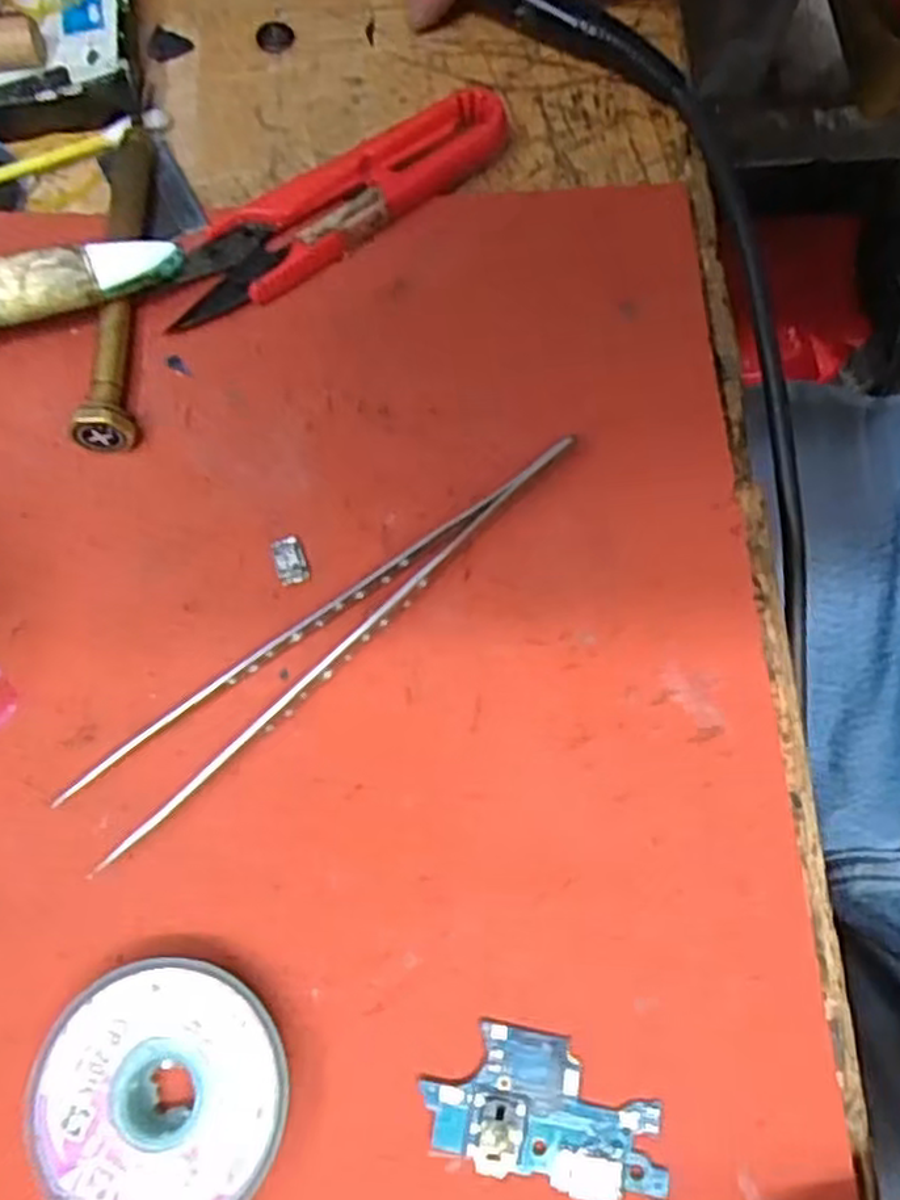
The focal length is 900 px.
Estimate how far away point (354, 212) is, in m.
0.222
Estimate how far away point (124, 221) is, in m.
0.211
